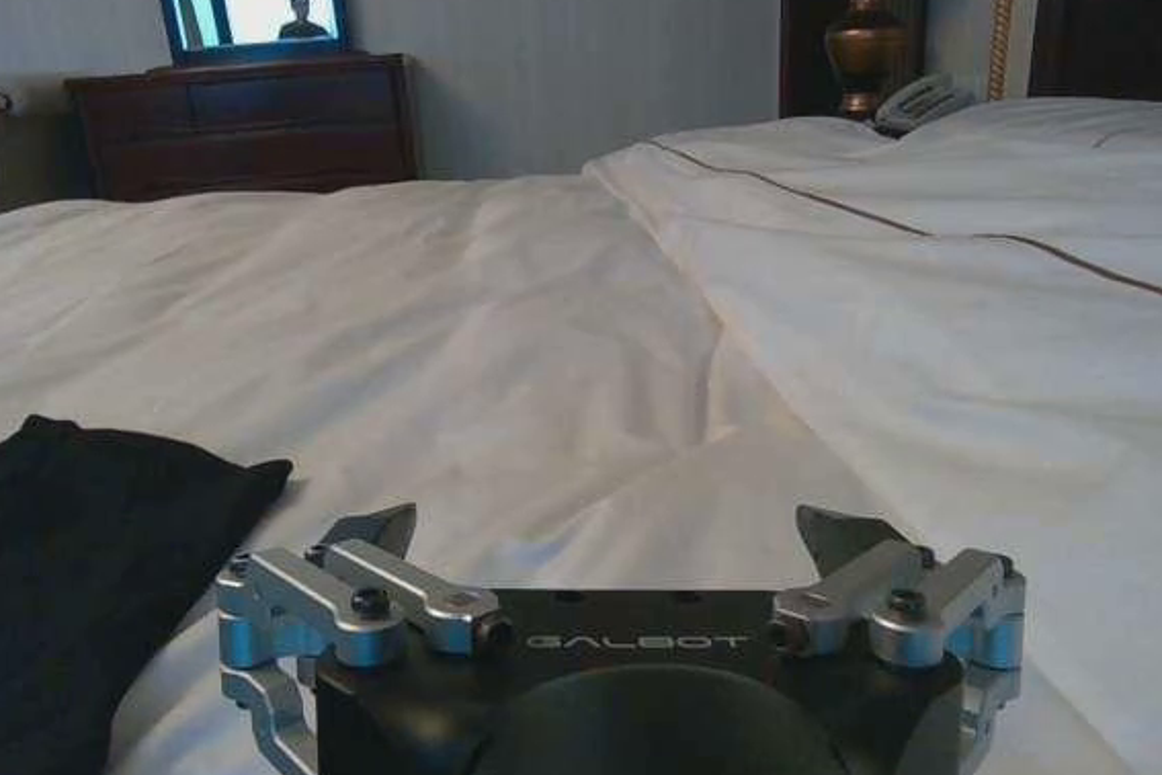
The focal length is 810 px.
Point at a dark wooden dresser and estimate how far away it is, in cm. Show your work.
Position in the image: (318, 126)
Opposite edges: (86, 144), (410, 116)
Size in the image = √((410 − 86)² + (144 − 116)²) = 325 px
Actual size ≈ 113.5 cm
Depth = focal length × actual size / size in the image = 810 × 113.5 / 325 = 282.9 cm
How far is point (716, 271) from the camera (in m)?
0.724
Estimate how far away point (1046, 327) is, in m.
0.381
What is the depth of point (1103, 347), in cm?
35.2
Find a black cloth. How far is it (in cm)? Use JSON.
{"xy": [72, 540], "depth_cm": 39.5}
